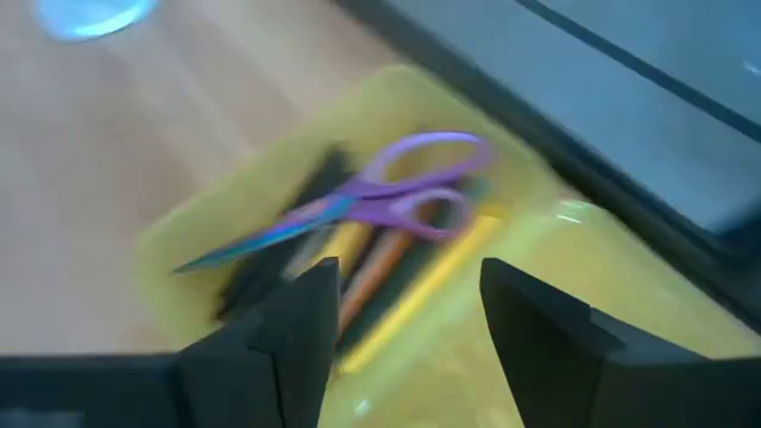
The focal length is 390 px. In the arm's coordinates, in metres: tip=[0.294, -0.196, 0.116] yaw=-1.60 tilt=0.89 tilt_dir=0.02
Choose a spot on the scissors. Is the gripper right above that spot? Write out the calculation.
Scissors: pixel (376, 201)
Where the gripper would land: (410, 355)
Error right in the image ≈ -0.019 m
Error up in the image ≈ 0.092 m
Image right, in the arm's axes = (cos(yaw), sin(yaw)) = (cos(-1.60), sin(-1.60)) = (-0.029, -1.000)
Image up, in the arm's axes = (-sin(yaw), cos(yaw)) = (1.000, -0.029)
Move = error right * image right + error up * image up = -0.019 * (-0.029, -1.000) + 0.092 * (1.000, -0.029) = (0.093, 0.016) m
Target = tip + move = (0.294, -0.196) + (0.093, 0.016) = (0.387, -0.180) m
Distance to move = sqrt(0.093^2 + 0.016^2) = 0.094 m
Lined up (within 0.02 m)? 0.094 >= 0.02, so no
